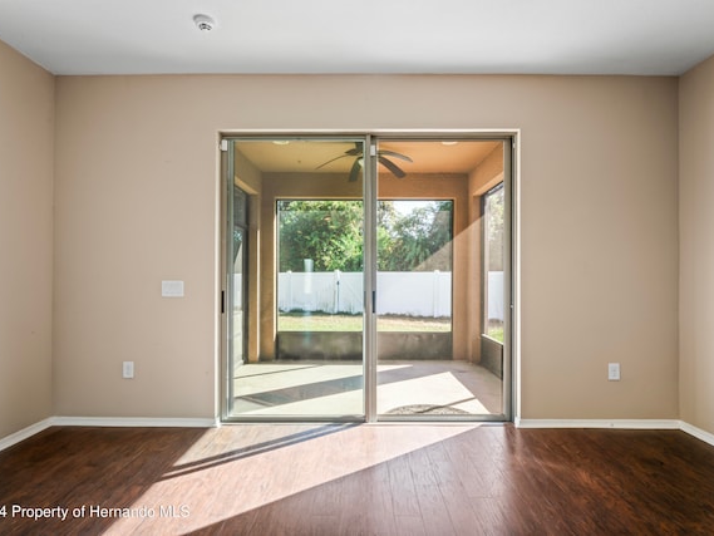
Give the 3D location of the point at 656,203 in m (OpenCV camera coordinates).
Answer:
(2.27, -0.48, 3.69)

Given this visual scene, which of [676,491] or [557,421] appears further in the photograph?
[557,421]

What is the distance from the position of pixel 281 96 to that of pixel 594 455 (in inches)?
132

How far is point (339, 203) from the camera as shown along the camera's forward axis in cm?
384

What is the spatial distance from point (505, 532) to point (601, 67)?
3196 millimetres

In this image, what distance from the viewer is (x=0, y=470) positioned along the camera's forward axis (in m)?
2.93

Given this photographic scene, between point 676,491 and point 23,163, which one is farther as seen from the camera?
point 23,163

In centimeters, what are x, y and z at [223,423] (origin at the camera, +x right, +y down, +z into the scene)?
(-102, 120, 378)

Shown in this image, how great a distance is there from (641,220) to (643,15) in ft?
4.84

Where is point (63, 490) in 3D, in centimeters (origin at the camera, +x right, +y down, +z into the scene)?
(-159, 120, 268)

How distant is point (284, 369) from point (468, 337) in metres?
1.47

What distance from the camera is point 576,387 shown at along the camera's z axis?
3696 mm

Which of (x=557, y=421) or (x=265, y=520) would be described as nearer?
(x=265, y=520)

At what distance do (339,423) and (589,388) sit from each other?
192 cm

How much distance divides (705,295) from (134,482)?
12.8 ft

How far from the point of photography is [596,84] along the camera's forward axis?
12.2ft

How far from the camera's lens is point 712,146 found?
3.37 metres

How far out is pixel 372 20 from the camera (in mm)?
2956

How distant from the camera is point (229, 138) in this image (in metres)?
3.86

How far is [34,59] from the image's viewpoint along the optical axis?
353 centimetres

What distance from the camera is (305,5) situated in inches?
110
